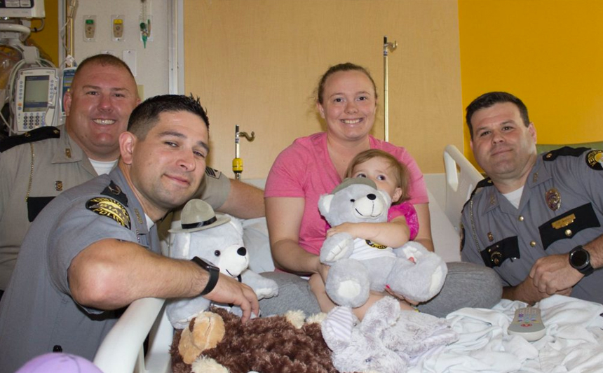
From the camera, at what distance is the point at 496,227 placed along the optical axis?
2361 mm

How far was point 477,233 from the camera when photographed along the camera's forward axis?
2436 mm

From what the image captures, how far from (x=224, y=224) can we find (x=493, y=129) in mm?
1396

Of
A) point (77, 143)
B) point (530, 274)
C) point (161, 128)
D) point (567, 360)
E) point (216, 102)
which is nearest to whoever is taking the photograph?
point (567, 360)

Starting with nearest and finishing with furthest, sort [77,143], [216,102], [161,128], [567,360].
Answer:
1. [567,360]
2. [161,128]
3. [77,143]
4. [216,102]

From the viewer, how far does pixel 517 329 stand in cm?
159

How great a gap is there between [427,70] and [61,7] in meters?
2.76

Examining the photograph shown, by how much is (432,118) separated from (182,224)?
9.83ft

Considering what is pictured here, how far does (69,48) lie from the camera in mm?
3672

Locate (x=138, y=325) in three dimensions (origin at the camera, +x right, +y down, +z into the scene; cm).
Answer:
(-31, 27, 102)

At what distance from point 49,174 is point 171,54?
177cm

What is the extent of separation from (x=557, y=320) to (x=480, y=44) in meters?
2.94

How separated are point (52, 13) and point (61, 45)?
0.42m

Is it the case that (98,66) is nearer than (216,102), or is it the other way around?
(98,66)

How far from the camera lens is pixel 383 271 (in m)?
1.68

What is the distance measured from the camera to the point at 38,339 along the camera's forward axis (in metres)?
1.54

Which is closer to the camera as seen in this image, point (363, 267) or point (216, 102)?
point (363, 267)

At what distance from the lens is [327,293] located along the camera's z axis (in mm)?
1707

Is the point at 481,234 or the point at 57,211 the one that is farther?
the point at 481,234

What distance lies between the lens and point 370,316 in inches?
55.6

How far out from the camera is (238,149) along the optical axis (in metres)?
3.61

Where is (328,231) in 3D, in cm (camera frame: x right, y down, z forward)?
(9, 14, 172)

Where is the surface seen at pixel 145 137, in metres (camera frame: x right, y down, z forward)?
(-0.50, -0.16, 1.73)
